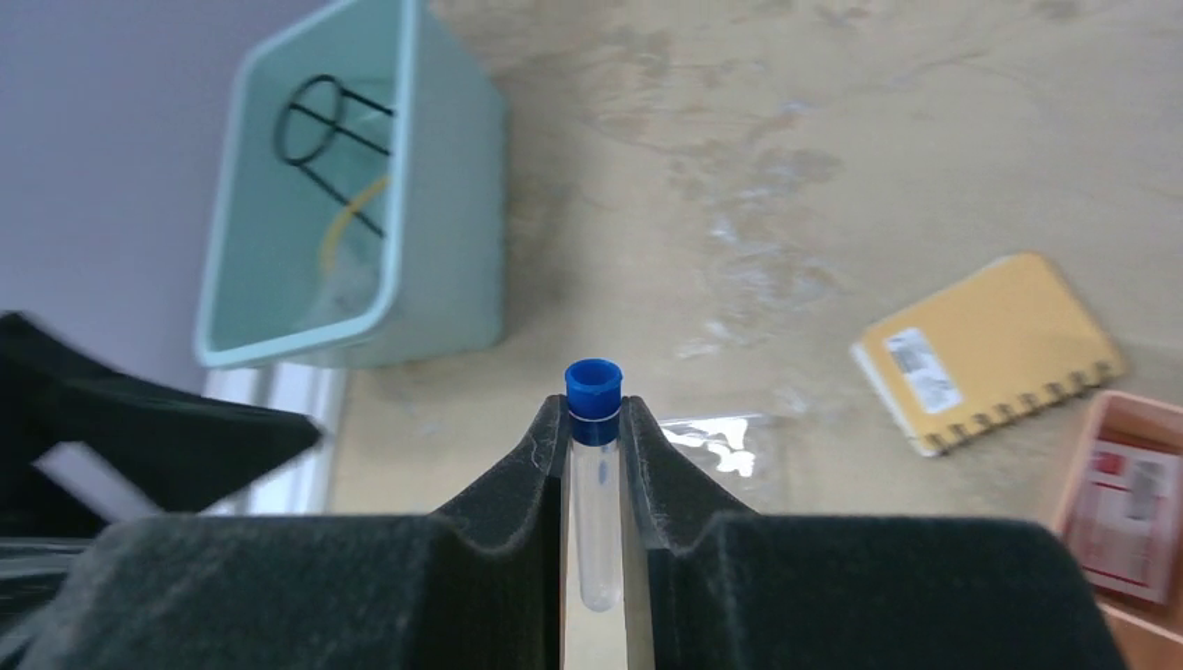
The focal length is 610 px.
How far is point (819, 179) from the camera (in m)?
0.412
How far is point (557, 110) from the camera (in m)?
0.538
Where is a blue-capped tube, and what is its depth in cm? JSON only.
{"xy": [593, 376], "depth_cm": 13.9}
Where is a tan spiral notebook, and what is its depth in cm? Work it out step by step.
Pixel: (996, 348)
Opposite edges: (950, 286), (1018, 417)
Size in pixels = √((1018 - 950)² + (417 - 286)²) = 148 px
Physical size ≈ 8.1 cm
Distance from the camera = focal length × physical size / size in pixels = 610 × 8.1 / 148 = 33.4 cm
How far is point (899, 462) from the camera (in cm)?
35.2
